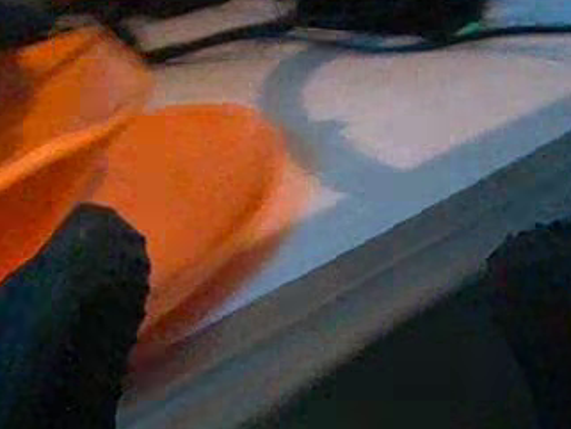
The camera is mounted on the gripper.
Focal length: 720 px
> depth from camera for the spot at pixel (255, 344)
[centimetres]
20.1 cm
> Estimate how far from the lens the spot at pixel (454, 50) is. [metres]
0.420 m
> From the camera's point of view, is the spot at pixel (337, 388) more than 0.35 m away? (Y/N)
N
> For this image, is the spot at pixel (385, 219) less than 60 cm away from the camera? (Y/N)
Y
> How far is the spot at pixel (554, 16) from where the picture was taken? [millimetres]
440 mm
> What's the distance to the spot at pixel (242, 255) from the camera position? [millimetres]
249 mm
